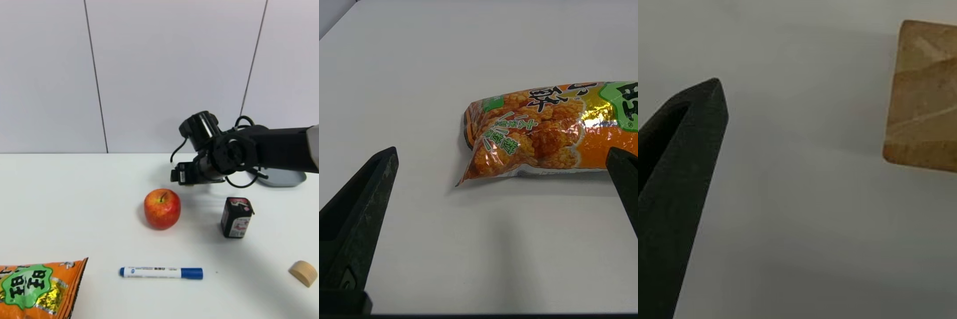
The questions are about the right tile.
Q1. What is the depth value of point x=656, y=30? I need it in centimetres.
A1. 16

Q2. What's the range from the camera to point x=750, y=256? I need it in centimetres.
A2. 15

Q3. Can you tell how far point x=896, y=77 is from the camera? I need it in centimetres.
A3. 11

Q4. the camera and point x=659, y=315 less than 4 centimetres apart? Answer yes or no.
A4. no

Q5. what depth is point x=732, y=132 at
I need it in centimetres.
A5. 15

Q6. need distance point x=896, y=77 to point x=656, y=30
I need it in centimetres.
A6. 7

